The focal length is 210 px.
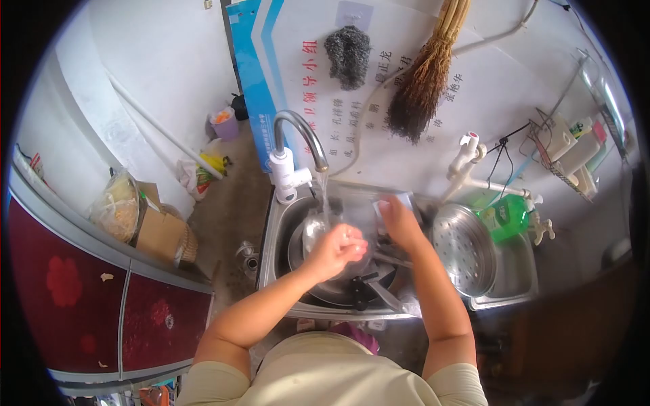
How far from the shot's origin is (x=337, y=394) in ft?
0.581

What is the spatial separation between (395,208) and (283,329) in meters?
1.117

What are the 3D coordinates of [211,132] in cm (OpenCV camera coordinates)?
(-114.9, -80.6, 171.8)

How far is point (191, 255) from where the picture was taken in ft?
3.935

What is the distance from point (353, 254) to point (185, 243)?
1.193 metres

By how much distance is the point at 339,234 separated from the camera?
0.347 m

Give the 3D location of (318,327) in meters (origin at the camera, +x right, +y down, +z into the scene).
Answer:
(-0.056, 0.691, 1.147)

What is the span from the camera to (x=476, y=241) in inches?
21.83

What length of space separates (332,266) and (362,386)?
19.1 centimetres

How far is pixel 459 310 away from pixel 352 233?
243 millimetres

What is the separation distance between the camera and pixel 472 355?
228mm

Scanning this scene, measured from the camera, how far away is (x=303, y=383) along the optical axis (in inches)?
7.36

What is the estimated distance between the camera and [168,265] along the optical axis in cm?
82.0

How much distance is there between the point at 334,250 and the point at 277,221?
0.268 m

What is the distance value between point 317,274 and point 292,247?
29.1 centimetres

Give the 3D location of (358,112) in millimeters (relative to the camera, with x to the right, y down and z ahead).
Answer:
(65, -217, 406)

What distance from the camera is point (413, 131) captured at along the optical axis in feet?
1.144

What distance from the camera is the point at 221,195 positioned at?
1533 mm
